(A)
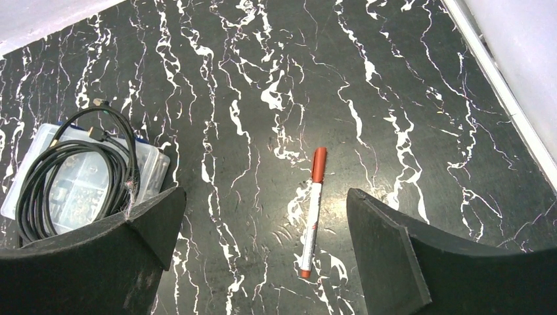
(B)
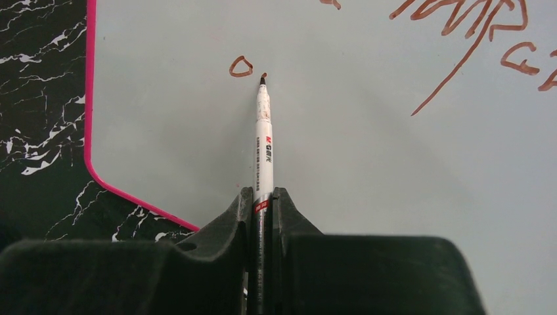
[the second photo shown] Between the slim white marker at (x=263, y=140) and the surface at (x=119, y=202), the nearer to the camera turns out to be the slim white marker at (x=263, y=140).
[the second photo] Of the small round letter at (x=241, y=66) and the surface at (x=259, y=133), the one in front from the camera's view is the surface at (x=259, y=133).
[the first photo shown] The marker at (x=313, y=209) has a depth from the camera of 12.3 inches.
